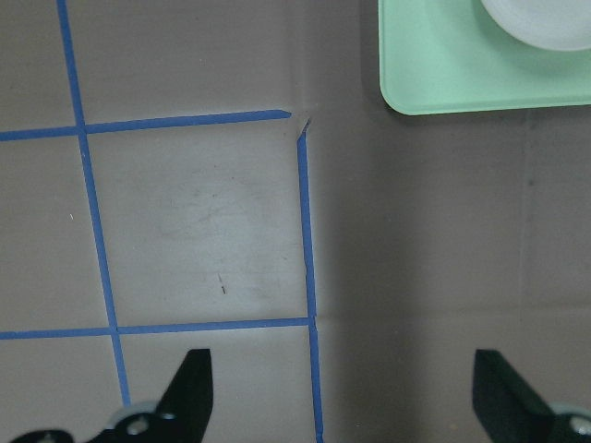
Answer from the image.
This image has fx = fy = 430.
In this picture, how far from the camera is the point at (179, 384)? Report lengths in millimeters. No need to be exact. Tell me briefly.
Answer:
Roughly 123 mm.
Calculate the distance from the point at (538, 400) to the point at (324, 204). Report lengths in millimeters. No need to be exact. Tell me briefly.
Answer:
About 372 mm.
In this picture, how far from the camera is the point at (324, 204)? Report lengths in millimeters. No need to be exact. Tell me briefly.
Answer:
I'd estimate 478 mm.
Please identify which of the point at (430, 112) and the point at (538, 400) is nearest the camera. Tell me briefly.
Answer:
Going with the point at (538, 400).
the point at (557, 54) further than 200 mm from cam
True or false?
Answer:
True
depth from camera for the point at (526, 268)
Report lengths in millimeters. No need to be exact. Tell me briefly.
Answer:
I'd say 486 mm.
Compute the depth of the point at (327, 41) in camera coordinates. Report lengths in millimeters. No need to be exact. Tell me briefly.
Answer:
I'd estimate 446 mm.
What distance separates the point at (430, 112) from the point at (179, 384)? Report lengths in millimeters. No need to be exact. Tell me briefly.
Answer:
Estimated: 402 mm.
